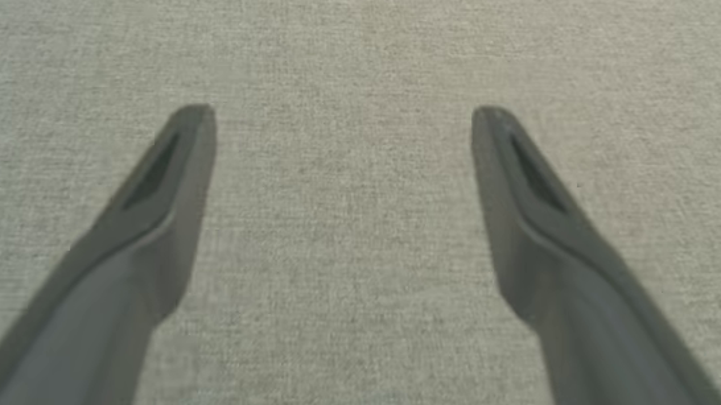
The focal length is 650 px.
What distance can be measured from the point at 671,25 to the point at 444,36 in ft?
0.352

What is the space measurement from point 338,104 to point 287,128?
22mm

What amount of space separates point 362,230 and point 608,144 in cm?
9.8

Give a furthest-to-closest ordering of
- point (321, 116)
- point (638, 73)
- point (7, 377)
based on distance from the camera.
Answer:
1. point (638, 73)
2. point (321, 116)
3. point (7, 377)

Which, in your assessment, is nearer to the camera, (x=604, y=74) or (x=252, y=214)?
(x=252, y=214)

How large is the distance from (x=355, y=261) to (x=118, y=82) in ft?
0.349

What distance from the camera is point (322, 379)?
0.169 metres

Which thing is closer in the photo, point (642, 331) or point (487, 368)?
point (642, 331)

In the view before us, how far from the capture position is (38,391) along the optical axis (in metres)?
0.065

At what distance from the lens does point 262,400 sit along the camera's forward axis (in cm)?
16.4

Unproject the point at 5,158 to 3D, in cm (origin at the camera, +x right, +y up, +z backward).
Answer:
(-11.0, 1.3, -19.4)

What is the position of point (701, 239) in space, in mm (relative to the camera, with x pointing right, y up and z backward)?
(108, -11, -211)

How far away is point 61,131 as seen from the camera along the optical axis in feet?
0.665

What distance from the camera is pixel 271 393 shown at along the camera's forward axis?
16.5cm

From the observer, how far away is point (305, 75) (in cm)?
23.3

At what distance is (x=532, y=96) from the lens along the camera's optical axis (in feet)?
0.791

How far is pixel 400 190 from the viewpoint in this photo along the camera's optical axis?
207mm

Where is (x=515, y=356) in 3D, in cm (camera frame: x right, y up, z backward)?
(4.1, -4.0, -18.0)

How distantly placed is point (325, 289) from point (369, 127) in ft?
0.209

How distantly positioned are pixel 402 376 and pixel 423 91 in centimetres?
10.6

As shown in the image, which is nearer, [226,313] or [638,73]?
[226,313]

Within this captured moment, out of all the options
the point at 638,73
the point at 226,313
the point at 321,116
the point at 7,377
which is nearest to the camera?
the point at 7,377

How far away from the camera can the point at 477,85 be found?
0.789ft
